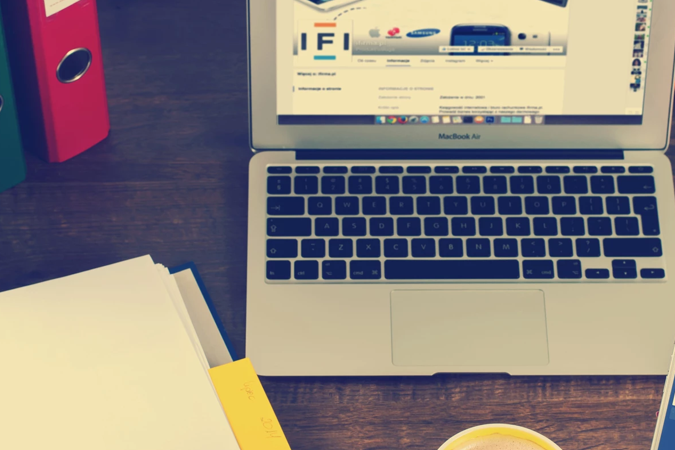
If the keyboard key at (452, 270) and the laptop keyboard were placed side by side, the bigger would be the laptop keyboard.
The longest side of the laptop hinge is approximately 23.2 cm.
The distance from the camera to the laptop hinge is 97.1 cm.
